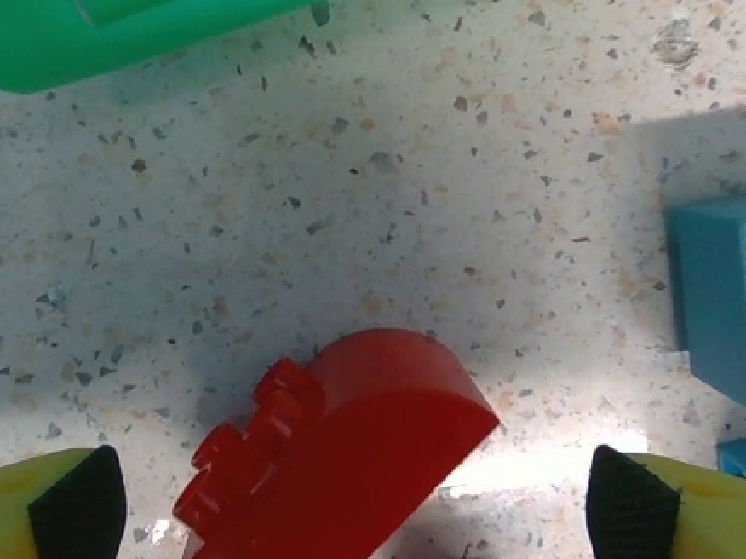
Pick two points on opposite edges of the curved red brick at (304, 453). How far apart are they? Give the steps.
Actual span ≈ 2.8 cm
Edges: (254, 404), (389, 536)
Apparent span = √((389 − 254)² + (536 − 404)²) = 189 px
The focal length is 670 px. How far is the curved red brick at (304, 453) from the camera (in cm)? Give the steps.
Distance from the camera = focal length × actual span ÷ apparent span = 670 × 2.8 ÷ 189 = 9.9 cm
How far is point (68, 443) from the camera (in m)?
0.12
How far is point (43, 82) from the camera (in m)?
0.09
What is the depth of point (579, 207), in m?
0.12
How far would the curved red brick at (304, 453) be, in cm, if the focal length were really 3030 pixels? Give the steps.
Distance from the camera = focal length × actual span ÷ apparent span = 3030 × 2.8 ÷ 189 = 44.9 cm
